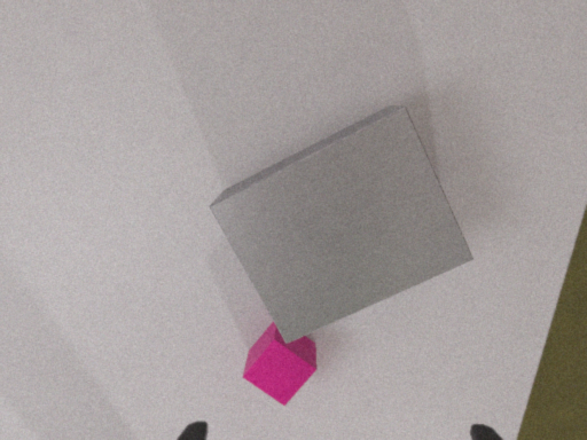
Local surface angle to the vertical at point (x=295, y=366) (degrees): 90 deg
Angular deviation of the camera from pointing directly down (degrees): 14 deg
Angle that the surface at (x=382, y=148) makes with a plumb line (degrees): 90 deg
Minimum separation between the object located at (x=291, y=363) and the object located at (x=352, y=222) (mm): 11 millimeters
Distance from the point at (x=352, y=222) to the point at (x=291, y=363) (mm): 114 millimeters
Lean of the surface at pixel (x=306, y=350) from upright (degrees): 0 deg
